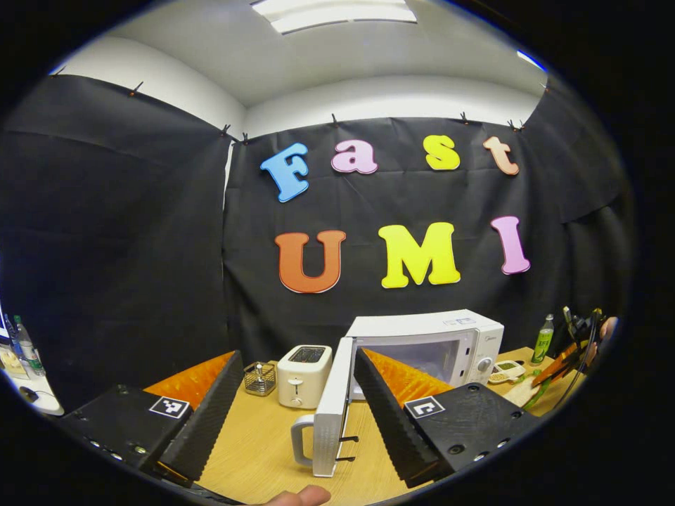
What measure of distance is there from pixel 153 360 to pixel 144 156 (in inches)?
35.20

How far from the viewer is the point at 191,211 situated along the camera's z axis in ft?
2.57

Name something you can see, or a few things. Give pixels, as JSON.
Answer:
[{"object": "open door", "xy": [330, 404]}, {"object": "microwave", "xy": [434, 344]}]

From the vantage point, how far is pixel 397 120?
1.00m

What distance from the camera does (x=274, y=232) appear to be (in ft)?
3.16

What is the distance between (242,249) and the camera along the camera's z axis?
95.4cm

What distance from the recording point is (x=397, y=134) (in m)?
0.98

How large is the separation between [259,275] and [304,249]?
0.24 metres

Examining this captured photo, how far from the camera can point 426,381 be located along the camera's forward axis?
9.5cm

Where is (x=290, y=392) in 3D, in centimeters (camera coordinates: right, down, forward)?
(-9.5, 36.7, 41.8)

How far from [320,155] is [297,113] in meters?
0.79

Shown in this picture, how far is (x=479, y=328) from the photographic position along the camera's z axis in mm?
399

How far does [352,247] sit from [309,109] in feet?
4.33

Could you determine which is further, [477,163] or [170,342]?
[477,163]

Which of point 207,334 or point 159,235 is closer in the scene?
point 159,235

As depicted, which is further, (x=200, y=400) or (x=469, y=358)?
(x=469, y=358)

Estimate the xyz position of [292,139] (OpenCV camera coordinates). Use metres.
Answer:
(-0.218, -0.694, 1.049)

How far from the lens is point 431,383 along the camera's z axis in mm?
91
